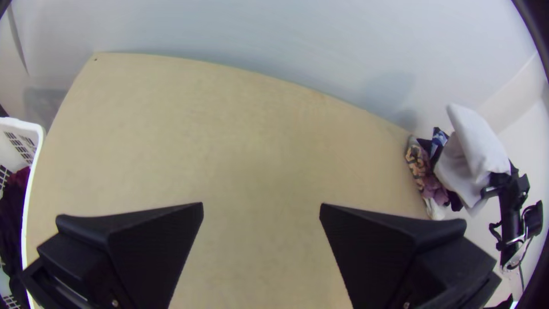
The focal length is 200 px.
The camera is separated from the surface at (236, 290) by 244 millimetres.
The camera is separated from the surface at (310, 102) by 455 millimetres.
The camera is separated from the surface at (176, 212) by 77 millimetres.
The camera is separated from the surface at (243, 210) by 300 millimetres.
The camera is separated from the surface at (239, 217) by 293 millimetres.
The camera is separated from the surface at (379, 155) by 479 millimetres.
